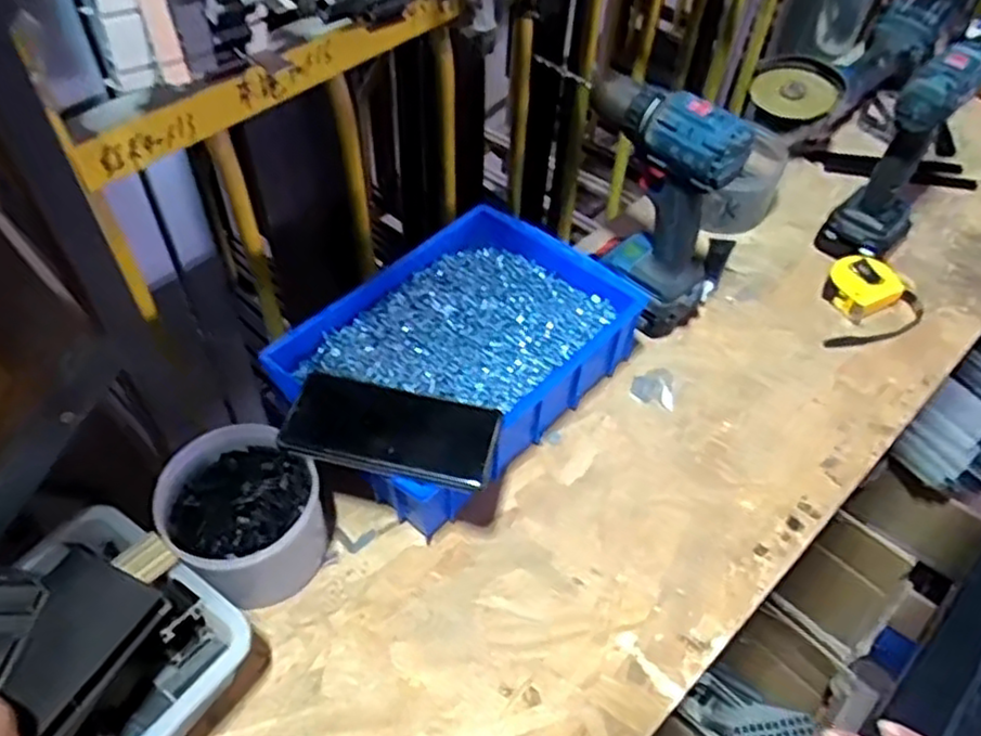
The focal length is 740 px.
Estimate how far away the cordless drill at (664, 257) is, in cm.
70.7
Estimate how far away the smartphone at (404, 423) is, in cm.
56.8
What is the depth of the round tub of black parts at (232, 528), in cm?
57.1
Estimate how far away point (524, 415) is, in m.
0.63
